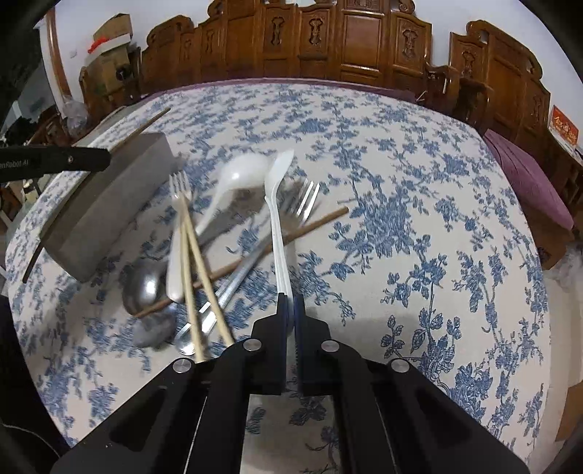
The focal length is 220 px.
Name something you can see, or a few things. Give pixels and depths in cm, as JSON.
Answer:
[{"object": "white plastic spoon", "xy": [272, 204], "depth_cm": 15.9}, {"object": "grey tray", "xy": [109, 204], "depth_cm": 17.7}]

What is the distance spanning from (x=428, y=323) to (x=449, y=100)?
622 millimetres

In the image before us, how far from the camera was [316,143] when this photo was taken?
28.1 centimetres

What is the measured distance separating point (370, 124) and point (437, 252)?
0.26 metres

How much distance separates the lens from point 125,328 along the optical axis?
142 mm

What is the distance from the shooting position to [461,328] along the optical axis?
129 millimetres

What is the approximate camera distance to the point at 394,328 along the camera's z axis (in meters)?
0.14

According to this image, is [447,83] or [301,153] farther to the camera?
[447,83]

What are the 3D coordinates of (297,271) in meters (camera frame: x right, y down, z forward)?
(0.005, 0.019, 0.170)

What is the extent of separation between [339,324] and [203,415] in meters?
0.11

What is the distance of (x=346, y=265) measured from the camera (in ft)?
0.56

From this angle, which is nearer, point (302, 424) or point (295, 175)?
point (302, 424)

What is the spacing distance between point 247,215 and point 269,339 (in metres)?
0.14

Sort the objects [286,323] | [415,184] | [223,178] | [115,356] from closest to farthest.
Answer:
[286,323] → [115,356] → [223,178] → [415,184]

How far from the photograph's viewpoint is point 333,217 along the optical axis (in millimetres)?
198

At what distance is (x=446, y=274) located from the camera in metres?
0.16

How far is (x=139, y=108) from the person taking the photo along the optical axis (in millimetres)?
577

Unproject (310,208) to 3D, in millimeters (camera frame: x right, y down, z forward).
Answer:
(19, -35, 205)
